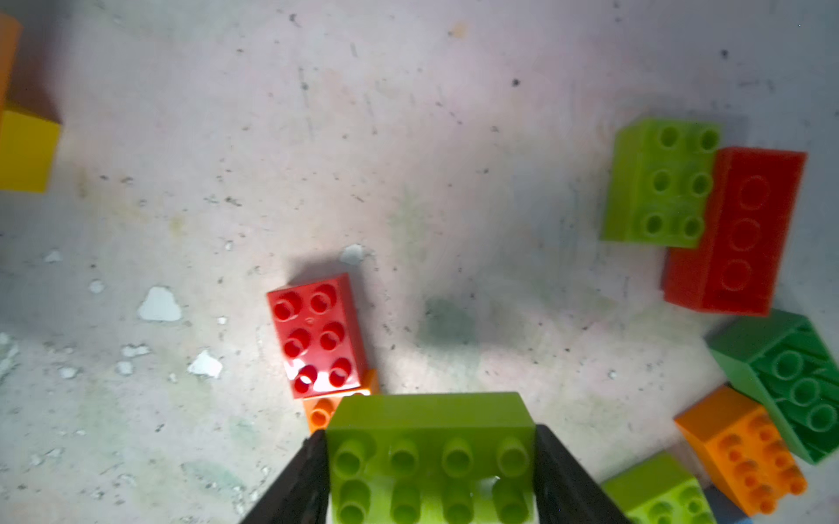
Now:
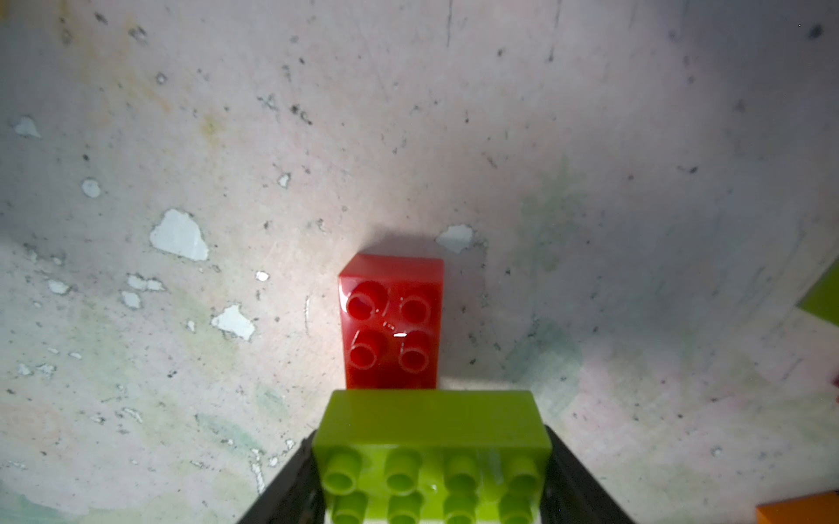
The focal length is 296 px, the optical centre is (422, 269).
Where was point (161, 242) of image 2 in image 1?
[147, 314]
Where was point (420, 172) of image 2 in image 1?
[316, 217]
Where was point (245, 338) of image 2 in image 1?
[216, 377]
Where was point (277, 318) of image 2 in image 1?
[238, 352]
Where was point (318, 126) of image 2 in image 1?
[245, 205]
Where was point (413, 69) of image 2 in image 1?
[297, 158]
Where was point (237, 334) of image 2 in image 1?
[209, 375]
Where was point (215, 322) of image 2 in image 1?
[191, 369]
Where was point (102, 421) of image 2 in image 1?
[101, 495]
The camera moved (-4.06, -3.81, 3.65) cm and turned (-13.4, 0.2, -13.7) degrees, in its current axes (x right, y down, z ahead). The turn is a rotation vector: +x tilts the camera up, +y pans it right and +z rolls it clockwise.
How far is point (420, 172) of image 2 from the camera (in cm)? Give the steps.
In image 1: (316, 217)
Lens distortion: small
With the camera's turn undone = (316, 217) rotated by (13.4, -0.2, 13.7) degrees = (331, 115)
Disparity in x = 331 − 420 = -89 px
Pixels from centre = 331 − 422 = -91 px
Depth = (focal length × move right − pixels from centre × move ahead) / disparity = (296 × (-4.06) − (-91) × 3.65) / (-89) = (-1201.76 − (-332.15)) / (-89) = -869.61 / (-89) = 9.8 cm
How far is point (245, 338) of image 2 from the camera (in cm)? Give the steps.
In image 1: (216, 377)
Lens distortion: small
With the camera's turn undone = (216, 377) rotated by (13.4, -0.2, 13.7) degrees = (211, 255)
Disparity in y = 255 − 338 = -83 px
Pixels from centre = 255 − 269 = -14 px
Depth = (focal length × move down − pixels from centre × move ahead) / disparity = (296 × (-3.81) − (-14) × 3.65) / (-83) = (-1127.76 − (-51.1)) / (-83) = -1076.66 / (-83) = 13.0 cm
